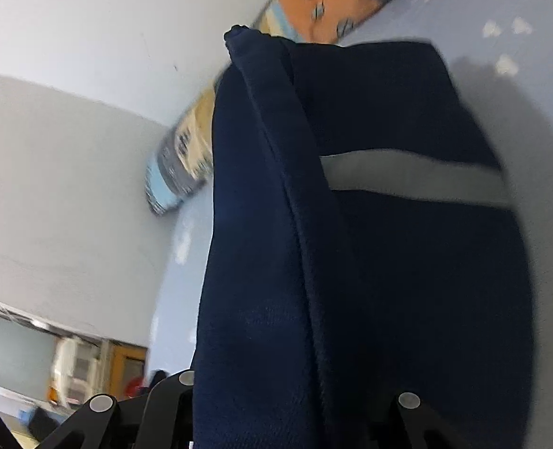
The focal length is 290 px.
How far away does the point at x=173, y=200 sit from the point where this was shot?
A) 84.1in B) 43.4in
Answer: B) 43.4in
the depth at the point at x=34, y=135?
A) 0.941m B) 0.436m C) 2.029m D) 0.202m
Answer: A) 0.941m
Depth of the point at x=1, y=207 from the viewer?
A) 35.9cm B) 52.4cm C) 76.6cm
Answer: C) 76.6cm
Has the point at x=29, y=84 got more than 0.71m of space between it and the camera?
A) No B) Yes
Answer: B) Yes
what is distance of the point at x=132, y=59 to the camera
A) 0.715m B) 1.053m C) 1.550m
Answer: B) 1.053m
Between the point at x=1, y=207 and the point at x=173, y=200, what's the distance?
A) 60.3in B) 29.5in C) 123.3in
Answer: B) 29.5in
